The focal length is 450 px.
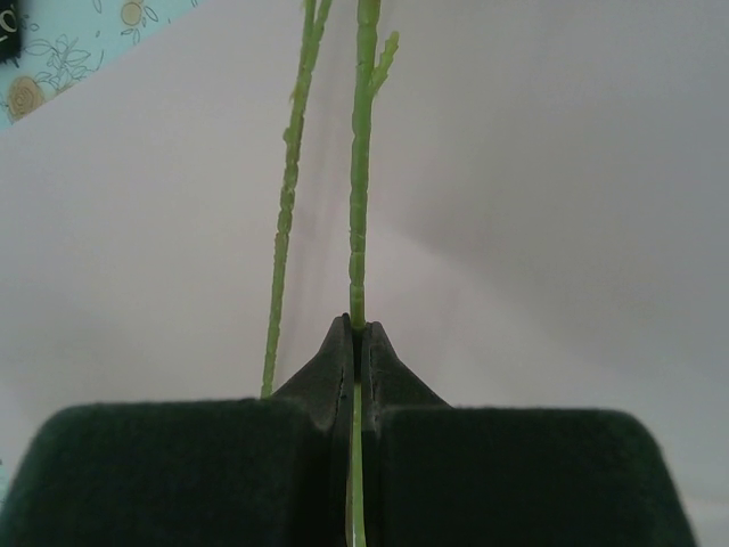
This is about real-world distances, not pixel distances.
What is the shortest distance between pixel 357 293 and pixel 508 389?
0.071 m

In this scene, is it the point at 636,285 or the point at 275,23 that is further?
the point at 275,23

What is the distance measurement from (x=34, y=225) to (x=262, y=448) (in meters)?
0.295

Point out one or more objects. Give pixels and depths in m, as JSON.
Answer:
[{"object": "paper", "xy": [548, 229], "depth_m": 0.164}]

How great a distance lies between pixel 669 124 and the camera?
0.149m

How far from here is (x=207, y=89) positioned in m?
0.211

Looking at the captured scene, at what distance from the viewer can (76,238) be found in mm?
247

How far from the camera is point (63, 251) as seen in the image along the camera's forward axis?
0.825ft

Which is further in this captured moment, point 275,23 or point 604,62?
point 275,23

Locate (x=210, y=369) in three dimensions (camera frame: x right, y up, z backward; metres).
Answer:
(-0.078, -0.049, -0.223)

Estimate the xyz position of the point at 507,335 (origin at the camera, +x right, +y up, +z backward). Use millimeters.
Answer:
(54, -25, -172)

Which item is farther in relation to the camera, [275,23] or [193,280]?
[193,280]

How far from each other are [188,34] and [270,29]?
4.5 cm

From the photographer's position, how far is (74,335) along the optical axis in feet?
0.833

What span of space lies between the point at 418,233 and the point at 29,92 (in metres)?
0.240

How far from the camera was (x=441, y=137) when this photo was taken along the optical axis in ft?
0.573

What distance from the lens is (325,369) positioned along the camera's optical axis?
98 millimetres

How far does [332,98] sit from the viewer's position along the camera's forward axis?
19.0 cm
